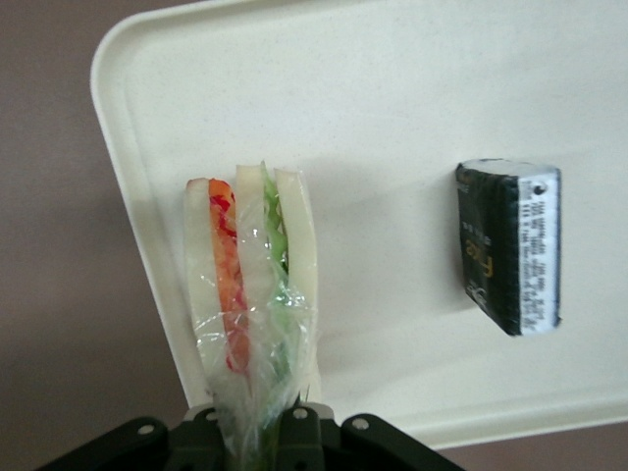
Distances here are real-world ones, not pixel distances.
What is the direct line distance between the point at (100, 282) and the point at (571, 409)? approximately 30.4 centimeters
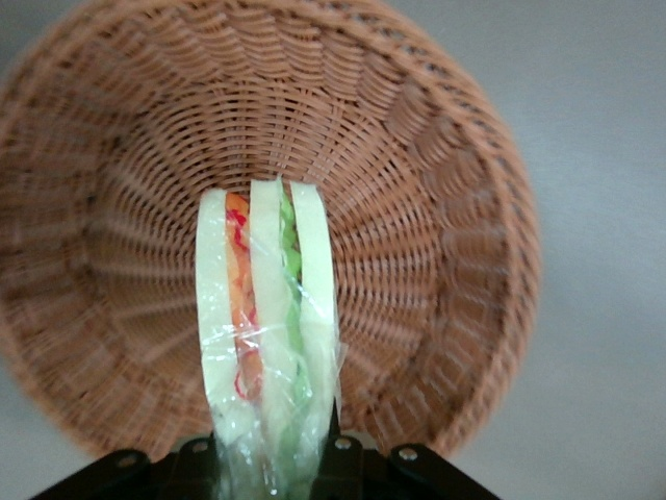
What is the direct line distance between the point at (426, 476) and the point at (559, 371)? approximately 21.1 centimeters
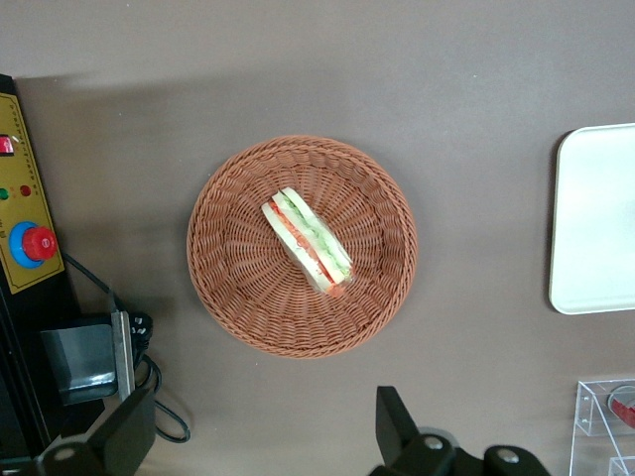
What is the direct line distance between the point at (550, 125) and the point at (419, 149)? approximately 17.5 centimeters
